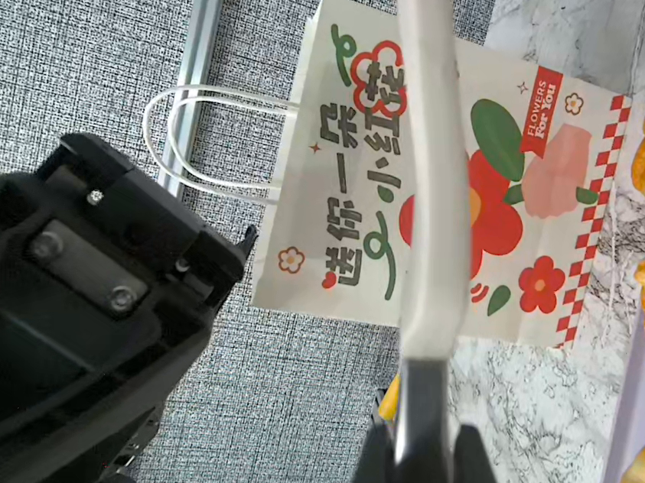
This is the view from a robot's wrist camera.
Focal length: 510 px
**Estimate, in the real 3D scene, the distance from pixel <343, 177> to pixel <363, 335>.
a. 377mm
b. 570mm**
b

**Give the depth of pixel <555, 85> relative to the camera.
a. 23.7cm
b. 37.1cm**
b

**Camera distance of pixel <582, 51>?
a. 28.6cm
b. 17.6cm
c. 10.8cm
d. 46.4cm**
d

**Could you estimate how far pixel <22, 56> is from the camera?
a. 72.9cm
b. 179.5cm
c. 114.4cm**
a

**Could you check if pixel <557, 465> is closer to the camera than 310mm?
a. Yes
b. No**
b

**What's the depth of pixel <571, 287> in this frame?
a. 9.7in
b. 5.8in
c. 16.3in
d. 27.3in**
c

